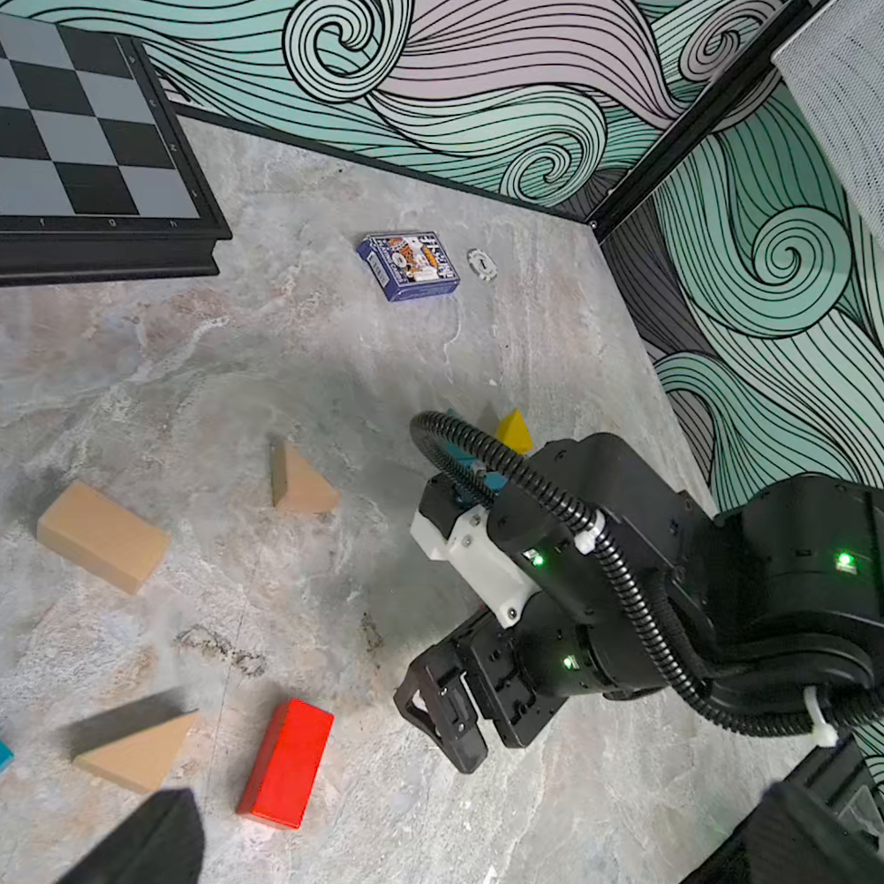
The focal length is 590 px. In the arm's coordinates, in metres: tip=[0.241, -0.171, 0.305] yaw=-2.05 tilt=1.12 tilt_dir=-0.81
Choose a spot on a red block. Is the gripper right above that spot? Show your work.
Red block: at (285, 766)
Going straight down, the gripper lands at: (157, 848)
Gap right in the image ≈ 0.052 m
Gap up in the image ≈ 0.036 m
Image right, in the arm's axes = (cos(yaw), sin(yaw)) = (cos(-2.05), sin(-2.05)) = (-0.461, -0.887)
Image up, in the arm's axes = (-sin(yaw), cos(yaw)) = (0.887, -0.461)
Move = gap right × image right + gap up × image up = 0.052 × (-0.461, -0.887) + 0.036 × (0.887, -0.461) = (0.008, -0.063) m
Target = tip + move = (0.241, -0.171) + (0.008, -0.063) = (0.249, -0.234) m
Distance to move = √(0.008² + (-0.063)²) = 0.064 m
Lined up (within 0.02 m)? 0.064 ≥ 0.02, so no
